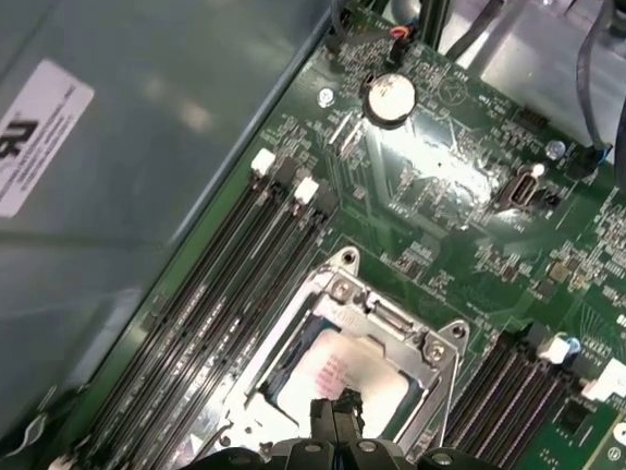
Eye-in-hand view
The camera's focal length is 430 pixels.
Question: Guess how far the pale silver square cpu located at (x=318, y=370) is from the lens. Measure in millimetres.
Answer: Roughly 175 mm.

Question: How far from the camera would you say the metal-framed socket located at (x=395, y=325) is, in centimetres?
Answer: 17.8 cm from the camera.

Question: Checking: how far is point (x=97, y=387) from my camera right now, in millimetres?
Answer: Maybe 184 mm.

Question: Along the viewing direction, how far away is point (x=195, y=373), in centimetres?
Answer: Roughly 18.3 cm from the viewpoint.

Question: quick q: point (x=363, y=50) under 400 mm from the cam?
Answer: Yes

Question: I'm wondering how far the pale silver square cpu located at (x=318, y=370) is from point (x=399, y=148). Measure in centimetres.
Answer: Straight line: 10.0 cm.

